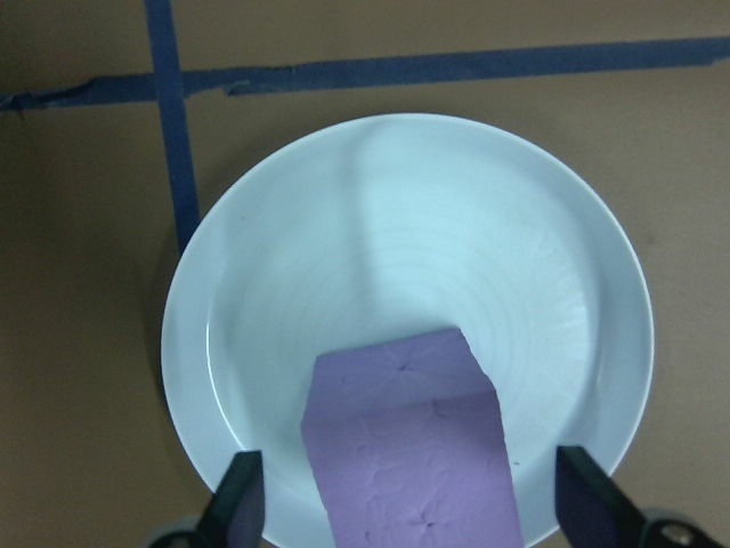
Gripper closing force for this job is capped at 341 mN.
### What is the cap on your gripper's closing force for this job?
341 mN

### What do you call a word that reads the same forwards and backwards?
A palindrome

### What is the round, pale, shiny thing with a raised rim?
A plate

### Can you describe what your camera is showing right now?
I see a purple block over a pale round plate, between two dark gripper fingers, on a brown surface marked with strips of blue tape.

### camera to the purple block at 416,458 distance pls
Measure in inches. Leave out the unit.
6.6

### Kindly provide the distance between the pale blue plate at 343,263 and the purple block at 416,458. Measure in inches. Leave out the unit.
3.3

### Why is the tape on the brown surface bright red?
The tape isn't red; it's blue.

